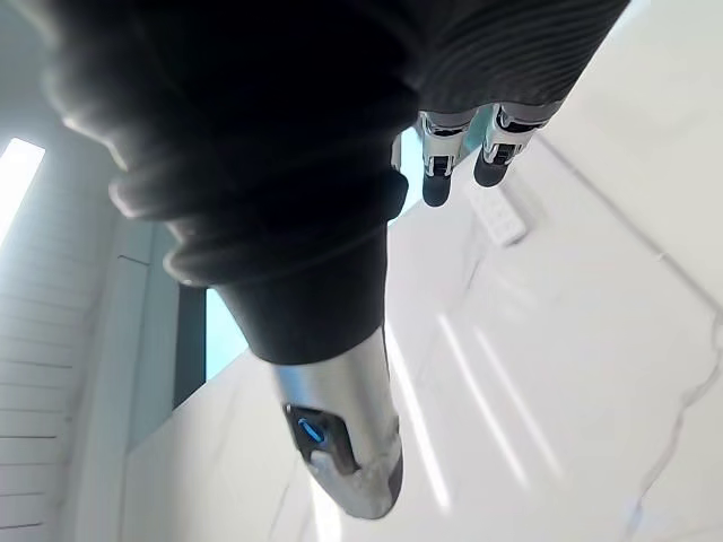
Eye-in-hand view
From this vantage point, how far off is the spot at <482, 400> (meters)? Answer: 0.675
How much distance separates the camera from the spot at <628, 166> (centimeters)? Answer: 64.7
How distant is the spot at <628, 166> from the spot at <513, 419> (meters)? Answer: 0.523
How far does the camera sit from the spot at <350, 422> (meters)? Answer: 0.067
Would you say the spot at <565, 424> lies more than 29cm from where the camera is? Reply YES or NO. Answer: YES
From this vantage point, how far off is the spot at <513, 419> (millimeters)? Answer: 631
